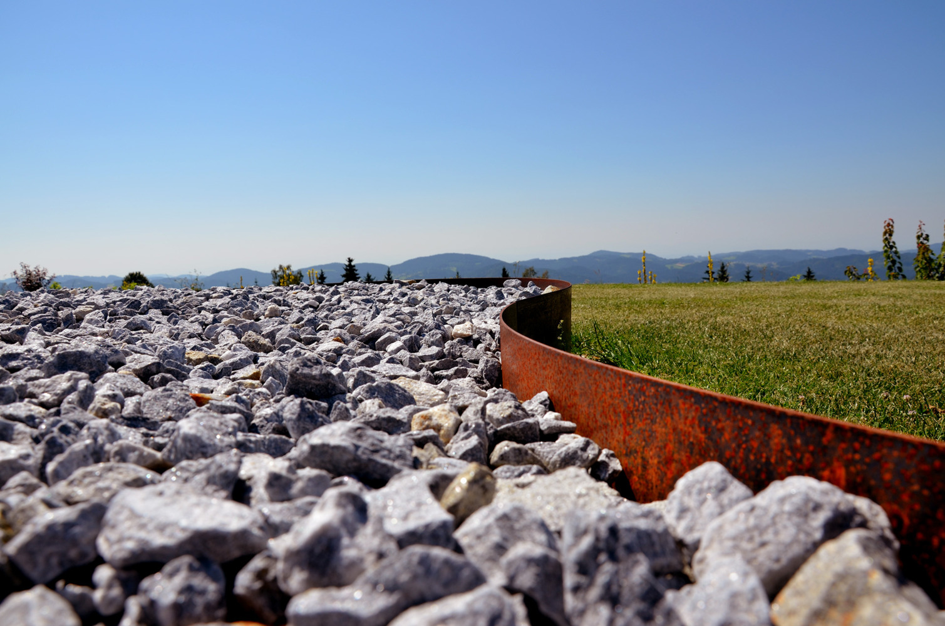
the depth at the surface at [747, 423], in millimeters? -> 337
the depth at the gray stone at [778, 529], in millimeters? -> 305
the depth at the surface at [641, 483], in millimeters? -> 376
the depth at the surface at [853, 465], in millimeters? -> 316
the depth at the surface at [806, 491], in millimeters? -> 308
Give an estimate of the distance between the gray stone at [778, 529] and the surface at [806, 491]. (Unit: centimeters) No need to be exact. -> 2
